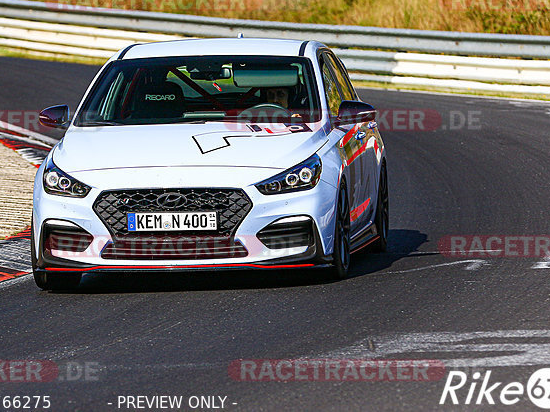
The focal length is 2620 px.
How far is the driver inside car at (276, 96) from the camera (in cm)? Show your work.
Edges: (265, 97), (288, 97)
Real span ~ 16.7 cm
Apparent span = 288 - 265 = 23 px
Distance from the camera = focal length * real span / apparent span = 2620 * 16.7 / 23 = 1902.3 cm
